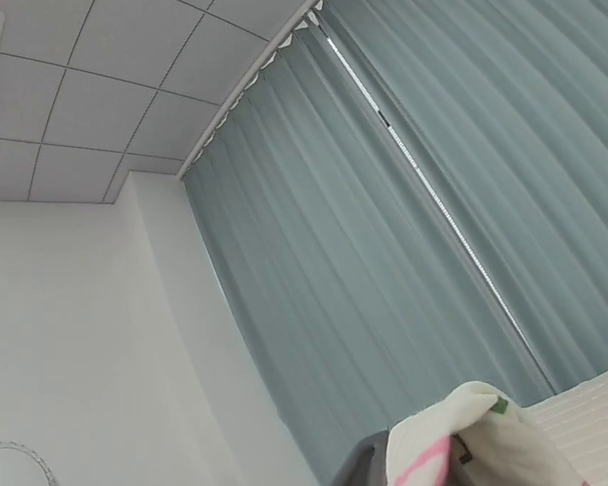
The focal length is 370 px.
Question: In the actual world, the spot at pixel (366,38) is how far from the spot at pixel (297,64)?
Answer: 1.7ft

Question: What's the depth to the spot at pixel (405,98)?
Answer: 5.8ft

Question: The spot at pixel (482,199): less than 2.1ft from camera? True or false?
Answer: false

